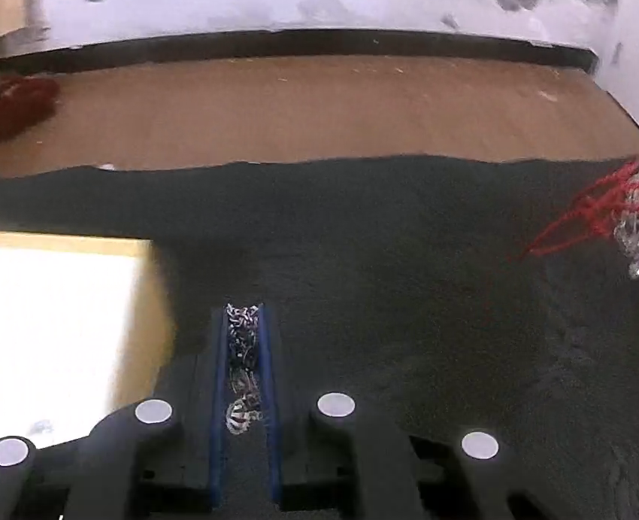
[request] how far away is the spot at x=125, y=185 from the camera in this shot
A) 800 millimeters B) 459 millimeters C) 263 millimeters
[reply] B
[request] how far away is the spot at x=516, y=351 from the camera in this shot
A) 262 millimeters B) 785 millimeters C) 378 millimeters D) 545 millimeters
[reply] C
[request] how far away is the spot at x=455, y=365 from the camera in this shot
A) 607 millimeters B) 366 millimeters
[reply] B
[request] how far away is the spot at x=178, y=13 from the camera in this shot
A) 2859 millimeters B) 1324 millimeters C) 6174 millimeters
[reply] B
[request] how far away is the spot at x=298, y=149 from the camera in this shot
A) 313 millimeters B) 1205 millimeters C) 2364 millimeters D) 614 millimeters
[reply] B
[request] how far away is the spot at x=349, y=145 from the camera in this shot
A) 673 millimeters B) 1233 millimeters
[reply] B
